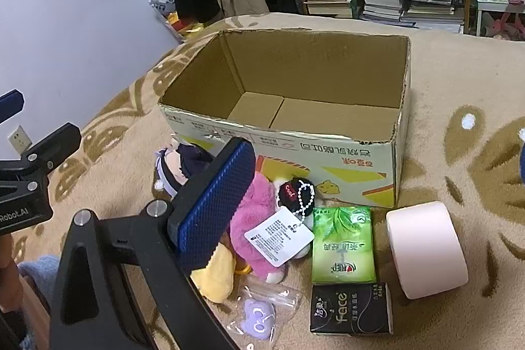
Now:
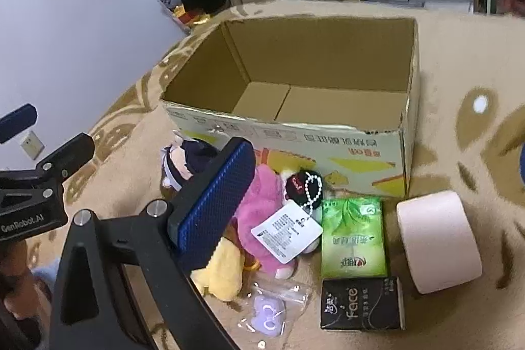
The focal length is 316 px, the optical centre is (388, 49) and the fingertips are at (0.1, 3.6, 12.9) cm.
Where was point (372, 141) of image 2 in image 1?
[366, 151]
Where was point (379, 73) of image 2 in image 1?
[372, 88]
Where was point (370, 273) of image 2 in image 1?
[360, 279]
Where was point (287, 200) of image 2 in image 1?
[280, 207]
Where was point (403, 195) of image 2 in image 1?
[392, 205]
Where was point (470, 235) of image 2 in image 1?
[457, 245]
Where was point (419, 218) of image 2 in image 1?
[409, 226]
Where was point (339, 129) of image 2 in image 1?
[334, 139]
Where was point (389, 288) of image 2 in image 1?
[378, 293]
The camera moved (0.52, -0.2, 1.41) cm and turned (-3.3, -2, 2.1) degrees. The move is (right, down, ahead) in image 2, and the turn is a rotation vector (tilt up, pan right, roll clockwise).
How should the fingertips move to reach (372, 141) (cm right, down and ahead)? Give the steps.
In image 1: (366, 151)
Lens distortion: small
Corrected for the turn = (366, 151) rotated by (3.3, 2, -2.1) degrees = (381, 132)
Parallax in x = 381 - 372 = 9 px, too small to triangulate
Depth ≈ 21.9 cm
Right of the camera ≈ -1.1 cm
Down from the camera ≈ 6.6 cm
From the fingertips = (right, down, depth) - fingertips = (-1.1, 6.6, 21.9) - (0.1, 3.6, 12.9) = (-1.2, 3.0, 9.0) cm
Between the fingers? no
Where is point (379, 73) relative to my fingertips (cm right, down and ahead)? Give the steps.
In image 1: (372, 88)
Lens distortion: small
Corrected for the turn = (372, 88) rotated by (3.3, 2, -2.1) degrees = (384, 70)
Parallax in x = 384 - 379 = 5 px, too small to triangulate
Depth ≈ 37.0 cm
Right of the camera = (x - centre x) * depth / focal length = (379 - 388) * 37.0 / 316 = -1.1 cm
Down from the camera = (y - centre y) * depth / focal length = (73 - 49) * 37.0 / 316 = 2.8 cm
From the fingertips = (right, down, depth) - fingertips = (-1.1, 2.8, 37.0) - (0.1, 3.6, 12.9) = (-1.2, -0.8, 24.1) cm
Between the fingers? no
